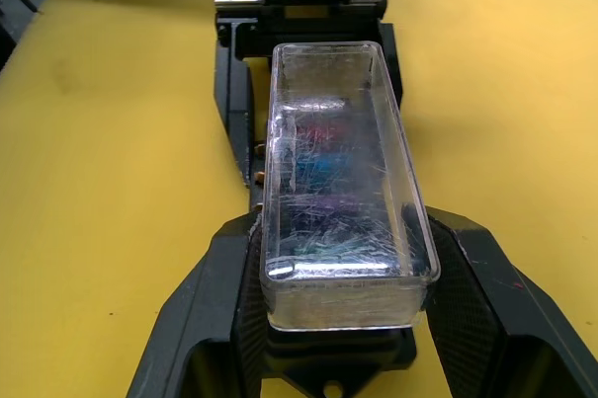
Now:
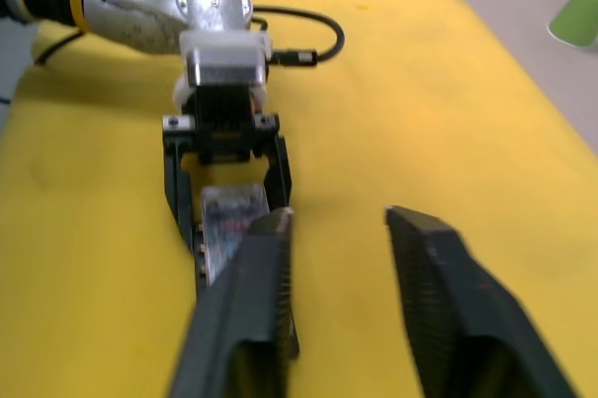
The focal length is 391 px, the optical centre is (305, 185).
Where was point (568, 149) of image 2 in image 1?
out of view
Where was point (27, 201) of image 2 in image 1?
[44, 107]
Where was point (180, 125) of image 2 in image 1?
[240, 0]
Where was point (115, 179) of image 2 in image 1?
[156, 85]
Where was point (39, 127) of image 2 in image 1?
[74, 27]
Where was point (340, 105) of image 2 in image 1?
[467, 7]
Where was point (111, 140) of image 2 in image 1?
[157, 42]
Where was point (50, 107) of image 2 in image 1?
[92, 5]
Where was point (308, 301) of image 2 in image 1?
hidden
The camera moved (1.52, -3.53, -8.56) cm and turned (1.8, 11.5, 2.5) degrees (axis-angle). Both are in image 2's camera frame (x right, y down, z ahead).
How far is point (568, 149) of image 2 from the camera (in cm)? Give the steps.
Match in image 1: out of view, so can't triangulate
Estimated depth ~ 36.8 cm
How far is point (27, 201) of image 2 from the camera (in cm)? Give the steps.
Match in image 1: (44, 107)
Lens distortion: small
Corrected for the turn = (44, 107) rotated by (-1.8, -11.5, -2.5) degrees = (-91, 122)
Disparity in x = -91 - 27 = -118 px
Pixels from centre = -91 - 305 = -396 px
Depth = (focal length * move right - pixels from centre * move ahead) / disparity = (391 * 1.52 - (-396) * (-8.56)) / (-118) = (594.32 - 3389.76) / (-118) = -2795.44 / (-118) = 23.7 cm
